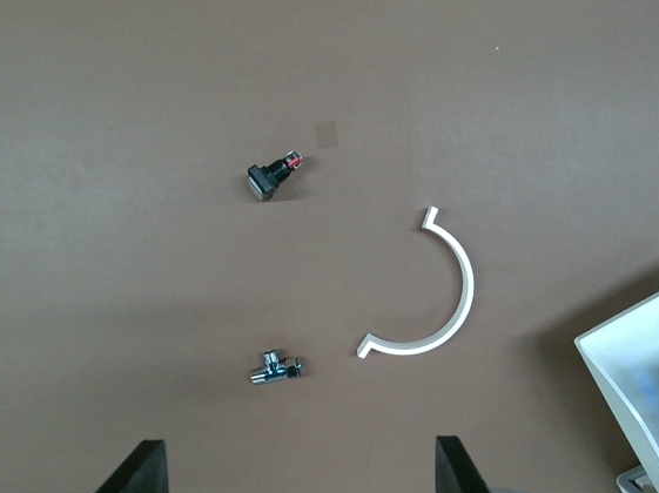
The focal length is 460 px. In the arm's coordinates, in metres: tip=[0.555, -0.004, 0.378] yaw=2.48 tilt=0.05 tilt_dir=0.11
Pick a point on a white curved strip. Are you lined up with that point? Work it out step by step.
White curved strip: pixel (371, 342)
Where the gripper would land: (335, 288)
Gap right in the picture ≈ 0.042 m
Gap up in the picture ≈ -0.061 m
Picture right, in the arm's axes = (cos(yaw), sin(yaw)) = (cos(2.48), sin(2.48)) = (-0.789, 0.614)
Picture up, in the arm's axes = (-sin(yaw), cos(yaw)) = (-0.614, -0.789)
Move = gap right * picture right + gap up * picture up = 0.042 * (-0.789, 0.614) + (-0.061) * (-0.614, -0.789) = (0.004, 0.074) m
Target = tip + move = (0.555, -0.004) + (0.004, 0.074) = (0.559, 0.070) m
Distance to move = sqrt(0.004^2 + 0.074^2) = 0.074 m
Lined up (within 0.02 m)? 0.074 >= 0.02, so no
